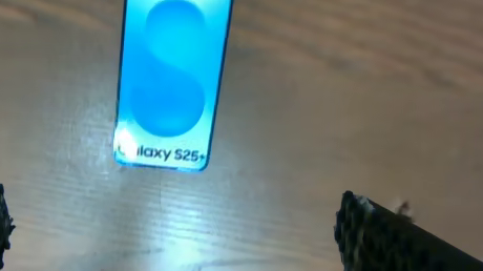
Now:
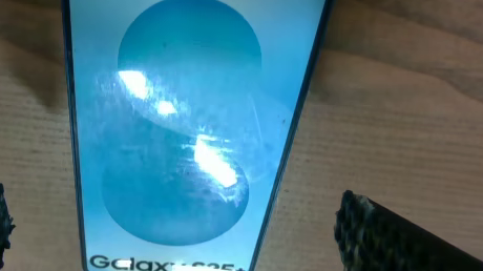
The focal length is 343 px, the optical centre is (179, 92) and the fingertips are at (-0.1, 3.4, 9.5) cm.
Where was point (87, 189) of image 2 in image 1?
[123, 95]
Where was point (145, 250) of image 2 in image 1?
[149, 140]
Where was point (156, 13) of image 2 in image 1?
[161, 7]
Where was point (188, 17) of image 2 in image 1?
[174, 9]
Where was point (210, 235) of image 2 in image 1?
[184, 129]
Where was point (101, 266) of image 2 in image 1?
[123, 153]
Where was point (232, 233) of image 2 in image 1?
[196, 130]
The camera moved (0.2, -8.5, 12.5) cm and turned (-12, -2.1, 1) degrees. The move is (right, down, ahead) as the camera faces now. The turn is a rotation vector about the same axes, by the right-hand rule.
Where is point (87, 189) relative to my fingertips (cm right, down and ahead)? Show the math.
Same point in image 1: (123, 95)
Lens distortion: small
Corrected for the turn = (123, 95) rotated by (12, 2.1, -1) degrees = (134, 23)
Shift in y = 23 - 189 = -166 px
Pixels from centre = 23 - 92 = -69 px
Depth = (focal length · move down - pixels from centre · move ahead) / shift = (343 · (-8.5) - (-69) · 12.5) / (-166) = (-2915.5 - (-862.5)) / (-166) = -2053 / (-166) = 12.4 cm
Right of the camera = (x - centre x) · depth / focal length = (87 - 179) · 12.4 / 343 = -3.3 cm
Down from the camera = (y - centre y) · depth / focal length = (189 - 92) · 12.4 / 343 = 3.5 cm
Offset = (right, down, depth) - fingertips = (-3.3, 3.5, 12.4) - (-0.1, 3.4, 9.5) = (-3.2, 0.1, 2.9) cm
Would the fingertips close on that exact spot? no
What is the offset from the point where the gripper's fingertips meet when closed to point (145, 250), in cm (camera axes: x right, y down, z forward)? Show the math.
Same point in image 1: (149, 140)
Lens distortion: small
Corrected for the turn = (149, 140) rotated by (12, 2.1, -1) degrees = (162, 68)
Shift in y = 68 - 250 = -182 px
Pixels from centre = 68 - 92 = -24 px
Depth = (focal length · move down - pixels from centre · move ahead) / shift = (343 · (-8.5) - (-24) · 12.5) / (-182) = (-2915.5 - (-300)) / (-182) = -2615.5 / (-182) = 14.4 cm
Right of the camera = (x - centre x) · depth / focal length = (145 - 179) · 14.4 / 343 = -1.4 cm
Down from the camera = (y - centre y) · depth / focal length = (250 - 92) · 14.4 / 343 = 6.6 cm
Offset = (right, down, depth) - fingertips = (-1.4, 6.6, 14.4) - (-0.1, 3.4, 9.5) = (-1.3, 3.2, 4.9) cm
Would the fingertips close on that exact spot? no
